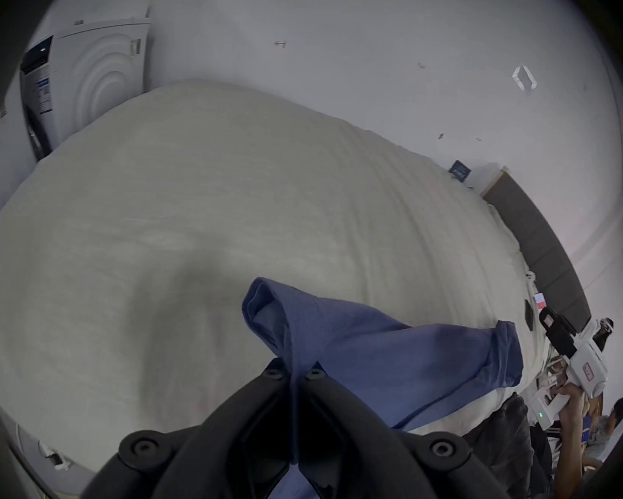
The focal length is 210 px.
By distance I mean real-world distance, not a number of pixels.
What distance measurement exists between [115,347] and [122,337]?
0.042 feet

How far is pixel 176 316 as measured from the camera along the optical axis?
176 mm

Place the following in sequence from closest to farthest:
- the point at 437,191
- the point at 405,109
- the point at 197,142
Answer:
the point at 197,142 → the point at 437,191 → the point at 405,109

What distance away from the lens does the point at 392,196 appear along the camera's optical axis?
0.508 m

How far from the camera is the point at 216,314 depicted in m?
0.196

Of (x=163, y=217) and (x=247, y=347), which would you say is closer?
(x=247, y=347)

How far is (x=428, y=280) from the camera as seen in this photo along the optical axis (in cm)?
36.7

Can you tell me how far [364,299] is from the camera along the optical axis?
0.923ft

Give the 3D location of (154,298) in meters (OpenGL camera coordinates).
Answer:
(-0.159, -0.048, -0.175)

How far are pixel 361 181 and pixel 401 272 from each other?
0.243 m

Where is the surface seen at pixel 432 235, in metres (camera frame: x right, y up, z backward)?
(0.299, 0.039, -0.481)

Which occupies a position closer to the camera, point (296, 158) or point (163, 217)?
point (163, 217)

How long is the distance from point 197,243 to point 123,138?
34.8 centimetres

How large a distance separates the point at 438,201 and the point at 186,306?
779 millimetres

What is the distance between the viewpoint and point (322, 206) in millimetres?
365

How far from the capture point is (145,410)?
0.112 metres

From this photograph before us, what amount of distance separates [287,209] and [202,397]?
27.2 cm

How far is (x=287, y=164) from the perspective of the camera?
408 millimetres

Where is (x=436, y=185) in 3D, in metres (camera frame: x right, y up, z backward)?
(0.521, 0.270, -0.782)

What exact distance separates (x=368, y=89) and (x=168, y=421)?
4.102 feet

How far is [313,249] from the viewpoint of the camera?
29.8 centimetres

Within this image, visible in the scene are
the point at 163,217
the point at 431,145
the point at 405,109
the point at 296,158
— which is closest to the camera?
the point at 163,217

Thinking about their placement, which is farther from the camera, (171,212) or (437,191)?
(437,191)
